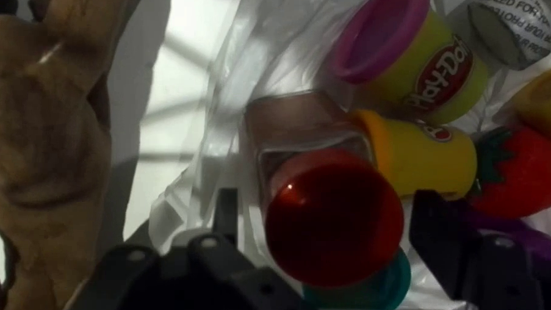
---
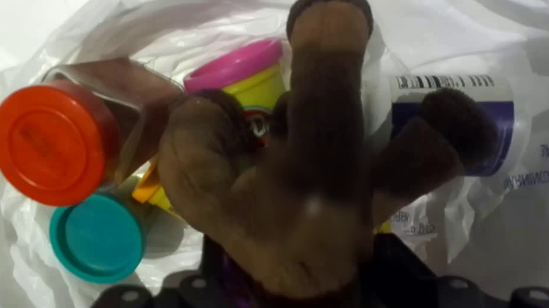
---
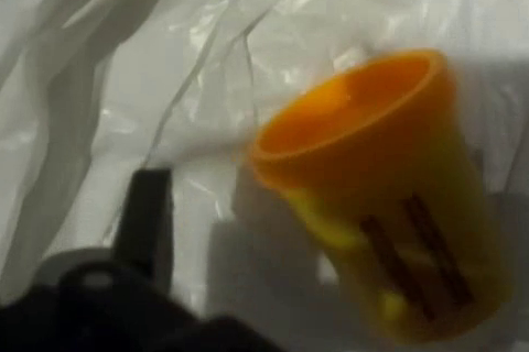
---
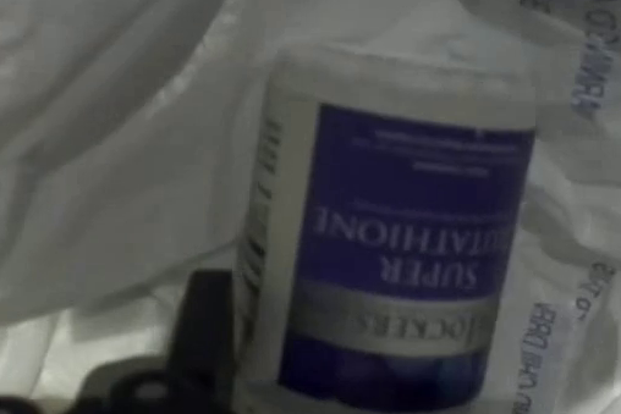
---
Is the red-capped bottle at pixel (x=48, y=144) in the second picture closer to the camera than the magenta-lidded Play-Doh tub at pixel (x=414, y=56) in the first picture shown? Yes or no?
Yes.
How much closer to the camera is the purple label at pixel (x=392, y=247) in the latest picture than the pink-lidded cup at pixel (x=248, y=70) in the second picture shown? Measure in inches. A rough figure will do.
2 in.
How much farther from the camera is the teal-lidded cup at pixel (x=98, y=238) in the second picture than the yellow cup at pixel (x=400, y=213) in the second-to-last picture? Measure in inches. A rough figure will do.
2 in.
